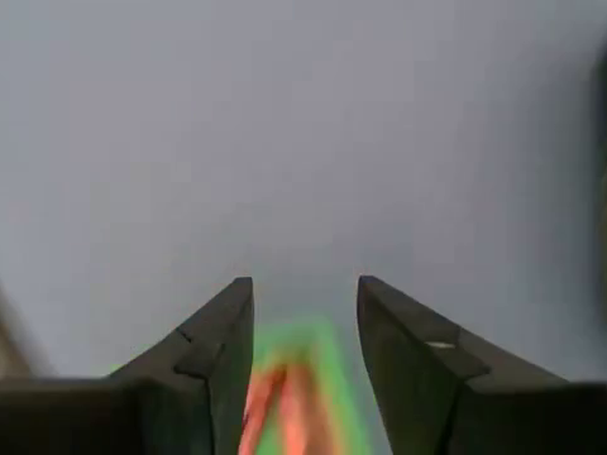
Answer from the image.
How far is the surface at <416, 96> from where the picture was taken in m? 0.193 m
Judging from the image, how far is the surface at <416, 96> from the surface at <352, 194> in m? 0.053 m
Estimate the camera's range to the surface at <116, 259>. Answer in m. 0.213 m
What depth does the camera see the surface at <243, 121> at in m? 0.202 m
